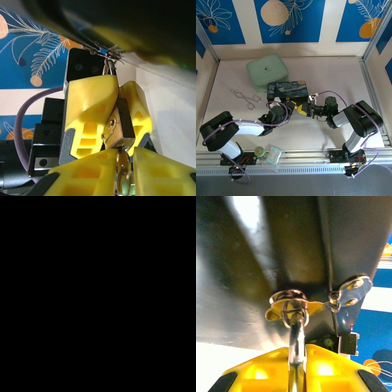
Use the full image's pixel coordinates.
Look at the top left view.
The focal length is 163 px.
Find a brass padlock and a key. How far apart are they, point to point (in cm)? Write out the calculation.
Brass padlock: at (120, 125), depth: about 8.4 cm
Key: at (124, 168), depth: about 8.3 cm
Gap across the image: about 2.2 cm
Depth gap = 8.4 - 8.3 = 0.1 cm
Distance = sqrt(gap across the image^2 + depth gap^2) = sqrt(2.2^2 + 0.1^2) = 2.2 cm
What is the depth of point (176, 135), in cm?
29.9
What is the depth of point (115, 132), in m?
0.087
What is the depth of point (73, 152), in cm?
10.7
